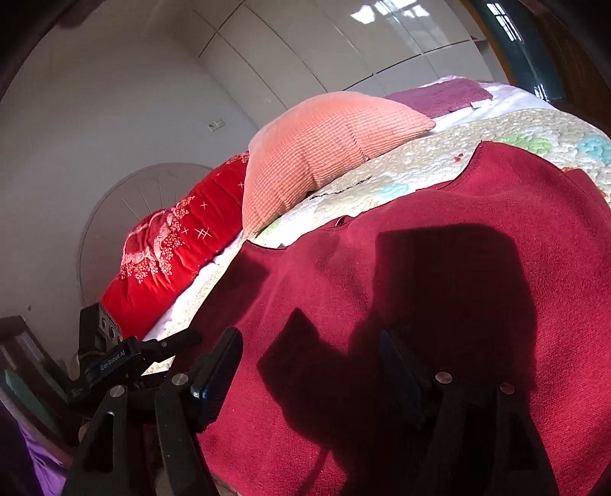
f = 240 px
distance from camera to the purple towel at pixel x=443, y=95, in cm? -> about 39.0 centimeters
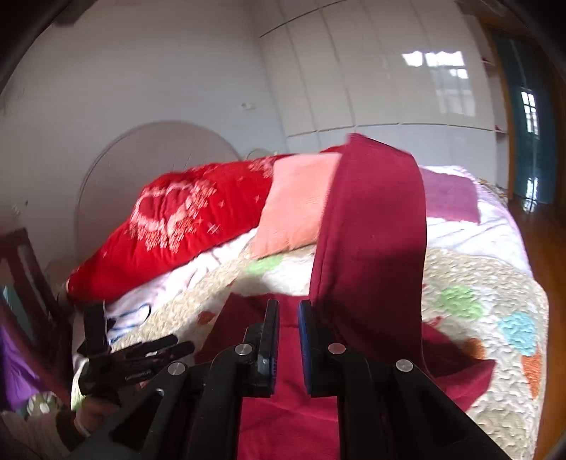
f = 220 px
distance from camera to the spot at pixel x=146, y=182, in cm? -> about 127.3 centimeters
